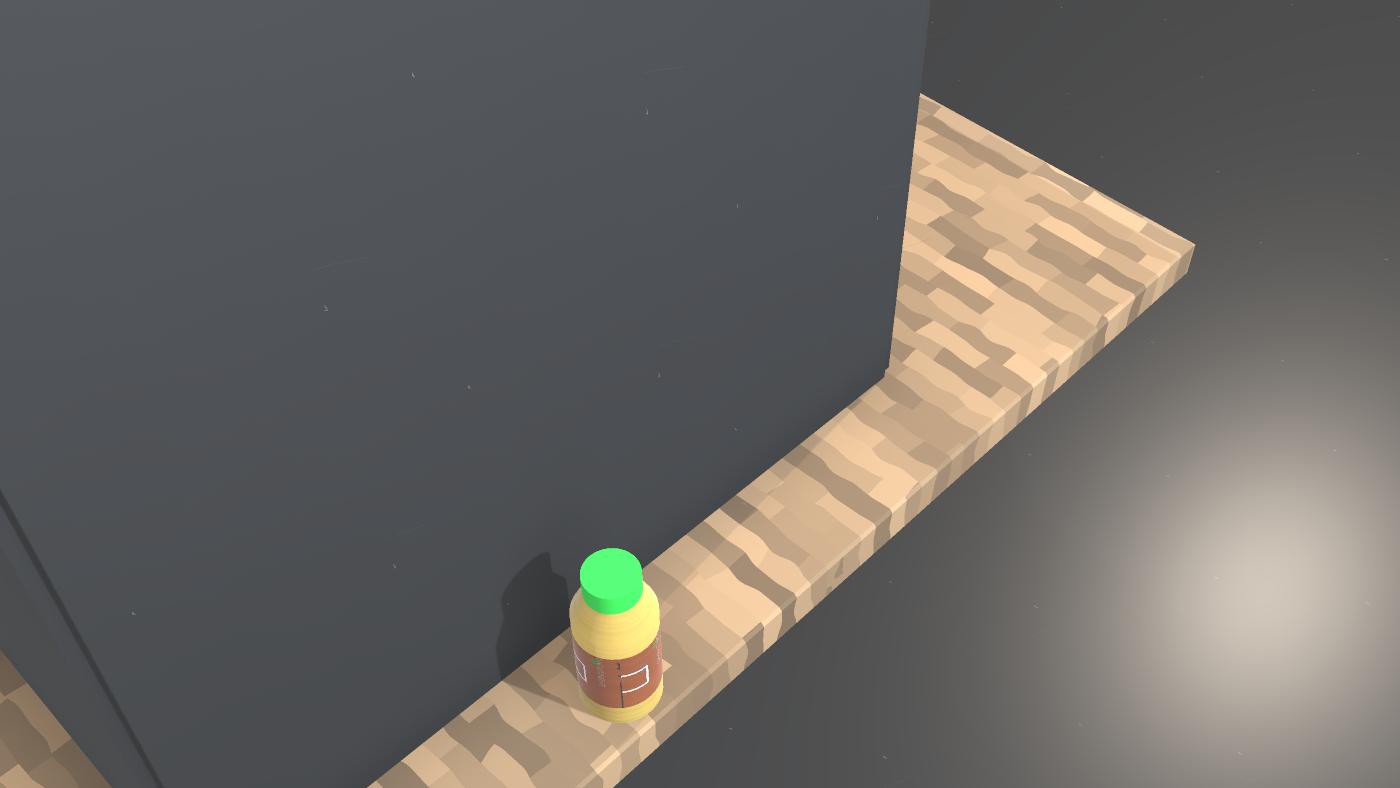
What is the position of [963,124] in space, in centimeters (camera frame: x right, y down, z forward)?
(19.1, -19.6, 114.8)

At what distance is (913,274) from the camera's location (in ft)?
3.43

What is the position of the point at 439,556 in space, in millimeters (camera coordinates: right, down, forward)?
(-121, 75, 735)

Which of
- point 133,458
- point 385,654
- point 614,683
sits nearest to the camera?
point 133,458

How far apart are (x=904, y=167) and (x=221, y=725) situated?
448mm

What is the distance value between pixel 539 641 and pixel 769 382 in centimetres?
18.9

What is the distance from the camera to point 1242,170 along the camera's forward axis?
7.428 ft

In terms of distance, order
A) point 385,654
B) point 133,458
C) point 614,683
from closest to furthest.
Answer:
point 133,458
point 385,654
point 614,683

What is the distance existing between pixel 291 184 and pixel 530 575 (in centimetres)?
31.2

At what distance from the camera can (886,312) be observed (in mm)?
936

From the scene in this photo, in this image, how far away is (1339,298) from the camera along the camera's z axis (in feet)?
6.86

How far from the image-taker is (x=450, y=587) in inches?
29.76

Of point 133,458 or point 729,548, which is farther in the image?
point 729,548

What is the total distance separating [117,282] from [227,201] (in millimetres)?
45

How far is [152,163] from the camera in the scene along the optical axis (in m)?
0.50

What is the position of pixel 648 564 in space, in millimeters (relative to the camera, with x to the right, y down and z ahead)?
(-29, 96, 891)

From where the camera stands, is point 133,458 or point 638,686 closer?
point 133,458

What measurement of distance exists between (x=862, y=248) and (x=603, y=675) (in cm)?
27.2

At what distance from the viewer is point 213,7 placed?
48.3cm

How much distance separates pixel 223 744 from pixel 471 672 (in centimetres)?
15.2

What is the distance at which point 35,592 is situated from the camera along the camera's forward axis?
1.859 feet

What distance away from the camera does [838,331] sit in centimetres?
90.5

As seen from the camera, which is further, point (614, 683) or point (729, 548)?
point (729, 548)
